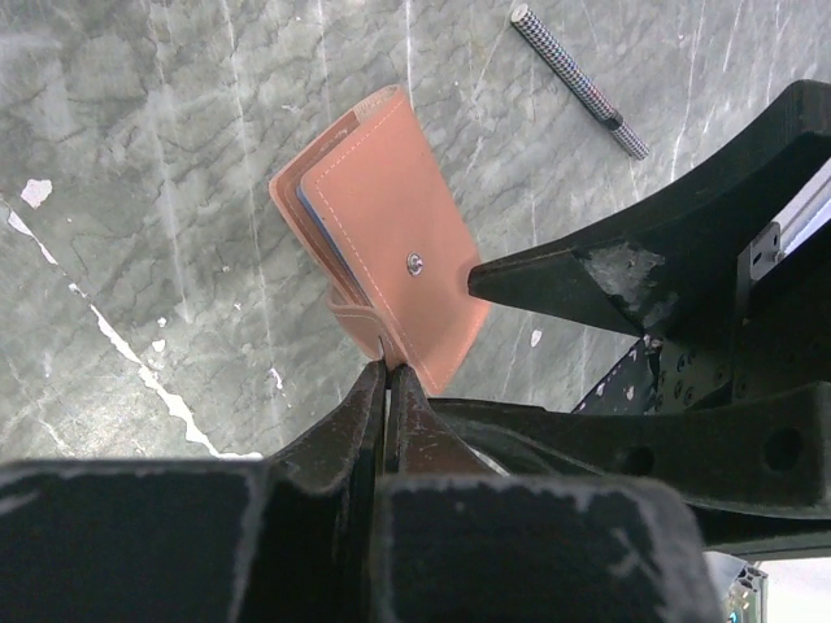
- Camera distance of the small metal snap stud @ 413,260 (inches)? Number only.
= 7.6
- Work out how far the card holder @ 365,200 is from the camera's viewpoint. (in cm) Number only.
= 17.3
